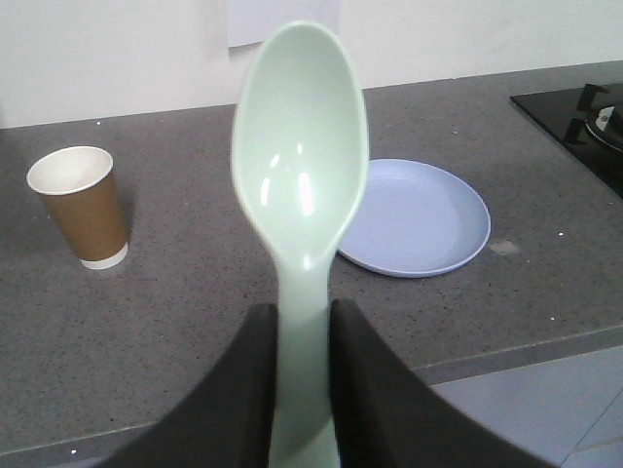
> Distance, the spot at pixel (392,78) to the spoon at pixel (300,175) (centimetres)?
85.8
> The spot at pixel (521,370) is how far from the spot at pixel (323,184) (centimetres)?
49.3
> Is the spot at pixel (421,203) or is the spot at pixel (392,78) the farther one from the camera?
spot at pixel (392,78)
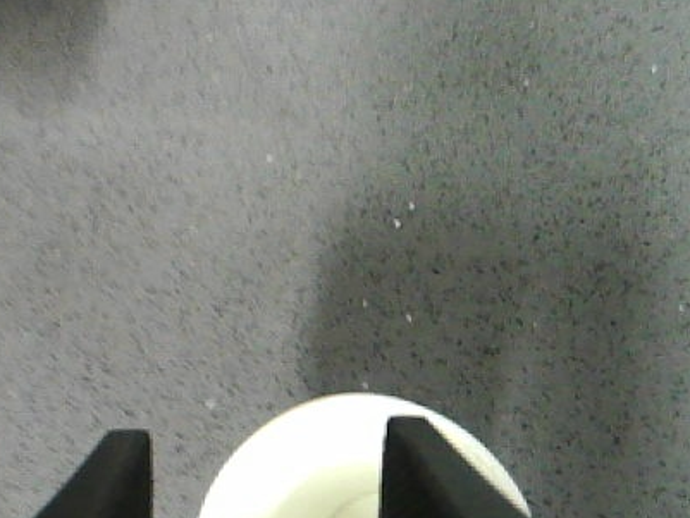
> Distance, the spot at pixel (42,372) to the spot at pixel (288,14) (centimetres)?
21.0
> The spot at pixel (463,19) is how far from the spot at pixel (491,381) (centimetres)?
17.3
